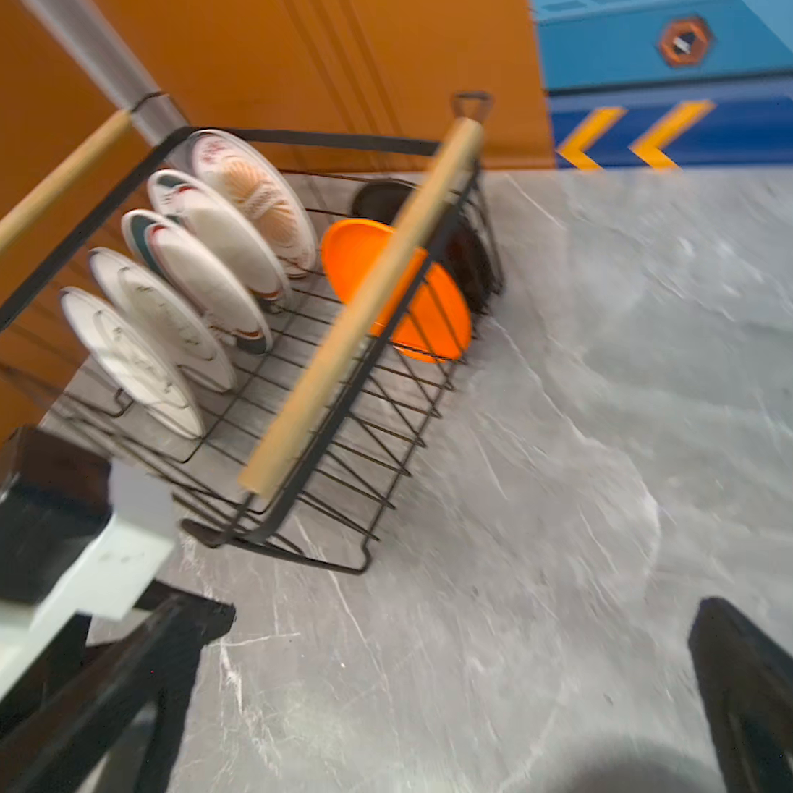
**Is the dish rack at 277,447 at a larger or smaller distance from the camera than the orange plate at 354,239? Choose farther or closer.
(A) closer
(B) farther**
(A) closer

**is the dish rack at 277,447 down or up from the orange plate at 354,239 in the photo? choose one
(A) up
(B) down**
(B) down

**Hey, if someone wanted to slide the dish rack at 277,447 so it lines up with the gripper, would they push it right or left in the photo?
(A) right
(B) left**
(A) right

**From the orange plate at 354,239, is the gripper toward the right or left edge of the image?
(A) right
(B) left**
(A) right

